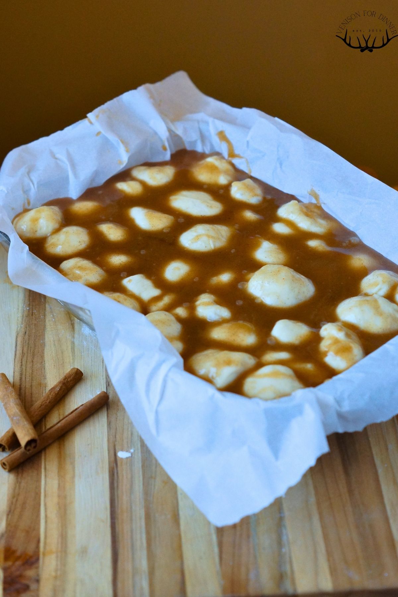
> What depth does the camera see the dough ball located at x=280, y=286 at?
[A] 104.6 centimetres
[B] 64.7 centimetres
B
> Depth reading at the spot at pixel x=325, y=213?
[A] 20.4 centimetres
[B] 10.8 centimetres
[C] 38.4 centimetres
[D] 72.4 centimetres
D
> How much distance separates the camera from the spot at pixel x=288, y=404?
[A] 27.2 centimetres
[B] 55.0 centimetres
B
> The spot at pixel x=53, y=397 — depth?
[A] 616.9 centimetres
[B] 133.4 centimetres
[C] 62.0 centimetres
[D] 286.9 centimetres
C
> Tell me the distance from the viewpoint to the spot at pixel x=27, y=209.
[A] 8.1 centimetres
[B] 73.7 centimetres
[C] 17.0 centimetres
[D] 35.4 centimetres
B
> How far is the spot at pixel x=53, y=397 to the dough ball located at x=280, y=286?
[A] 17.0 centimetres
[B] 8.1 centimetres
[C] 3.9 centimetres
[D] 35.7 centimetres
A
